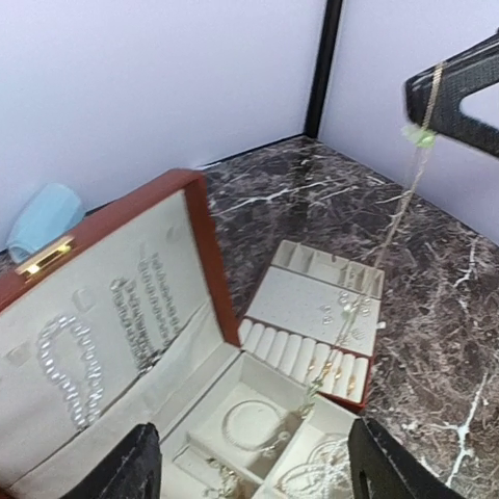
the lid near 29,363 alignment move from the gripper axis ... Left by 0.12 metres, down by 0.04 metres.
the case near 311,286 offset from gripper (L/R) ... Right by 0.07 metres.
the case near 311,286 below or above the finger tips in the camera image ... Above.
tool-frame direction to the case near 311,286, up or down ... Down.
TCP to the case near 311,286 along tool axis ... 0.32 metres.
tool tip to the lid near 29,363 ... 0.14 metres.
